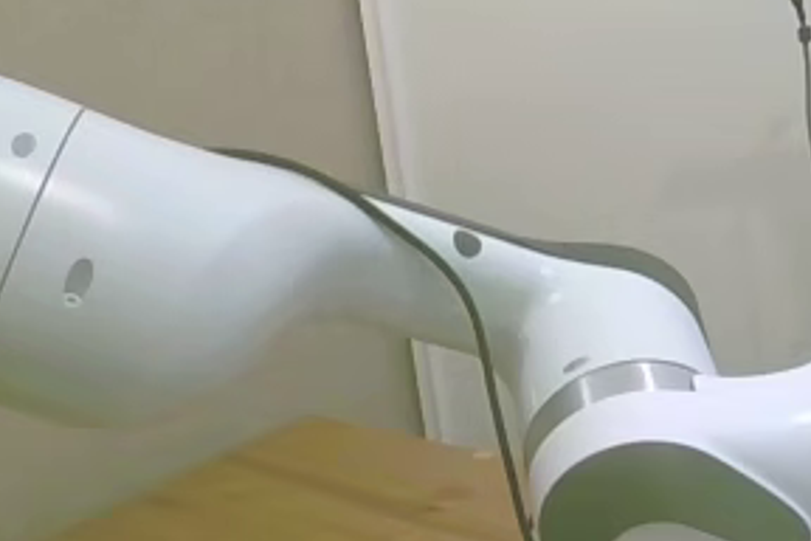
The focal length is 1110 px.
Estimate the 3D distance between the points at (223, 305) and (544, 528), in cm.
15.9
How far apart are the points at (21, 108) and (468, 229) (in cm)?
20.9
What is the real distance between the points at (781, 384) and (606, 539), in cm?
9.7
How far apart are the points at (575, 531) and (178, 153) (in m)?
0.206
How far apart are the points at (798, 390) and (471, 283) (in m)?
0.149
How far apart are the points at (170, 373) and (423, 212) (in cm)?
16.4
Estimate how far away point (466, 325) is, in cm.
51.7
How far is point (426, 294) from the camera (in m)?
0.500
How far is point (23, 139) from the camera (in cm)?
35.5
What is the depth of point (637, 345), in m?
0.471
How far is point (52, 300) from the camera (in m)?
0.345
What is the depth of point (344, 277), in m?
0.477
